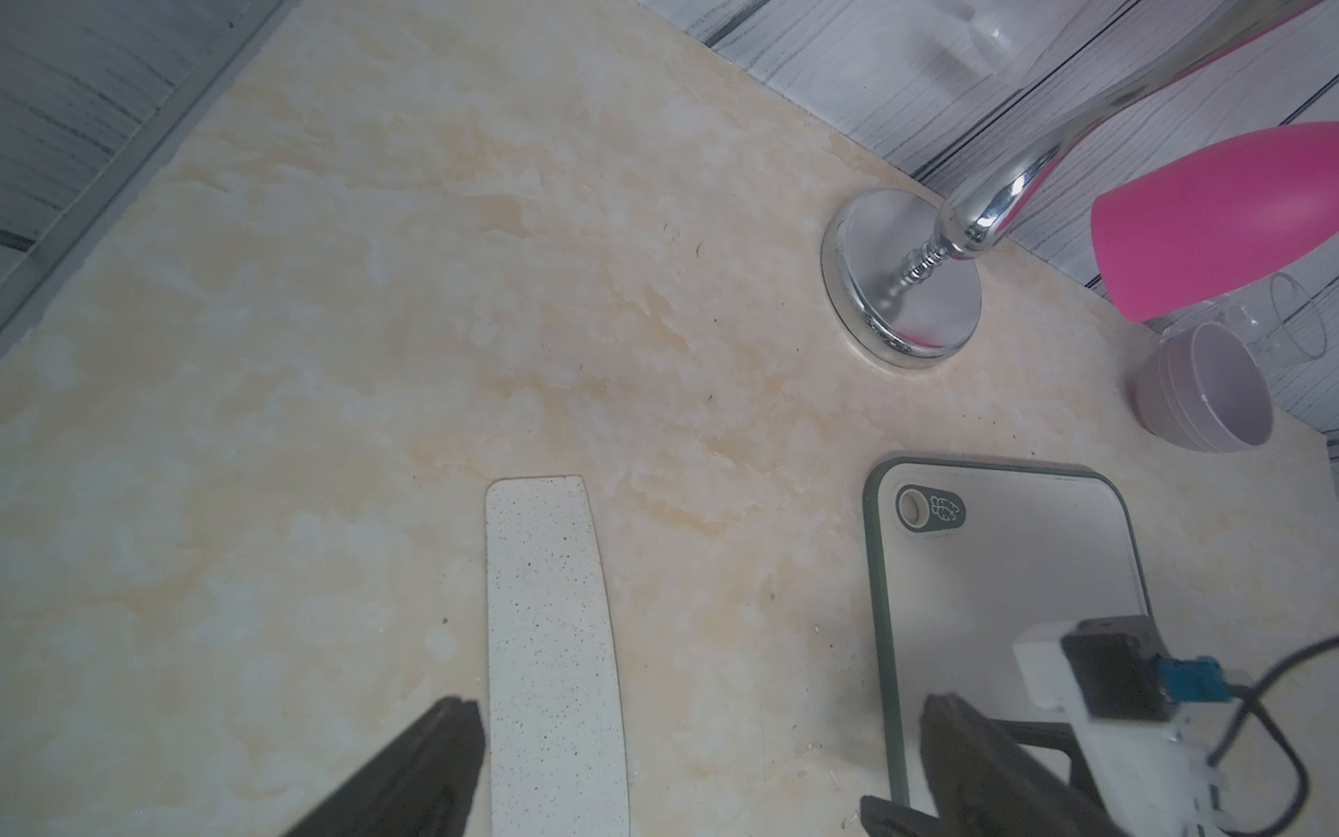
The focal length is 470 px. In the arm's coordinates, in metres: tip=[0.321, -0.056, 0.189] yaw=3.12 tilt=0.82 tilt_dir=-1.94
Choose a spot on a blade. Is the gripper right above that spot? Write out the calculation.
Blade: pixel (549, 653)
Spot straight below the gripper: (565, 619)
Gap right in the picture ≈ -0.007 m
Gap up in the picture ≈ -0.016 m
Picture right, in the arm's axes = (cos(yaw), sin(yaw)) = (cos(3.12), sin(3.12)) = (-1.000, 0.022)
Picture up, in the arm's axes = (-sin(yaw), cos(yaw)) = (-0.022, -1.000)
Move = gap right · picture right + gap up · picture up = -0.007 · (-1.000, 0.022) + (-0.016) · (-0.022, -1.000) = (0.007, 0.016) m
Target = tip + move = (0.321, -0.056) + (0.007, 0.016) = (0.328, -0.040) m
Distance to move = √(0.007² + 0.016²) = 0.017 m
Lined up (within 0.02 m)? 0.017 < 0.02, so yes
